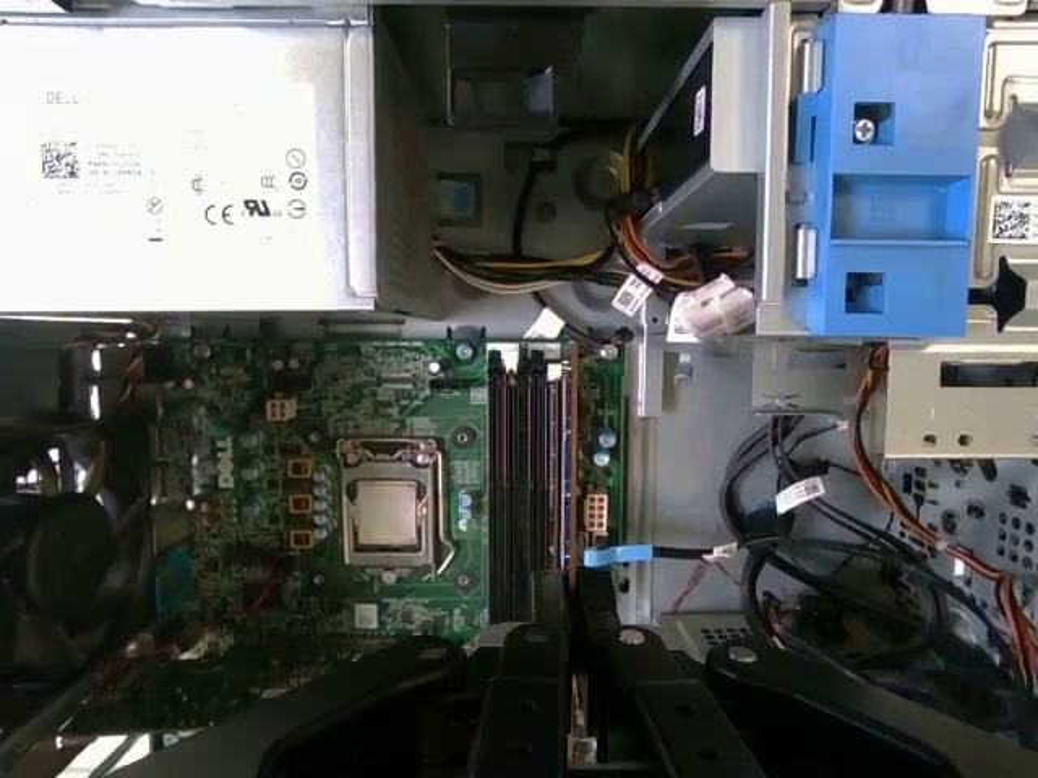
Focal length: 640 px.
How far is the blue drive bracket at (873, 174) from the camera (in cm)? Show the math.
True size ≈ 4.5 cm
Opposite edges: (795, 171), (973, 180)
Apparent size = √((973 − 795)² + (180 − 171)²) = 178 px
Distance from the camera = focal length × true size ÷ apparent size = 640 × 4.5 ÷ 178 = 16.2 cm
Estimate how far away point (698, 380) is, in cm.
34.1
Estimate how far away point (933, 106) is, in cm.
16.3
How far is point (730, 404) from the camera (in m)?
0.343
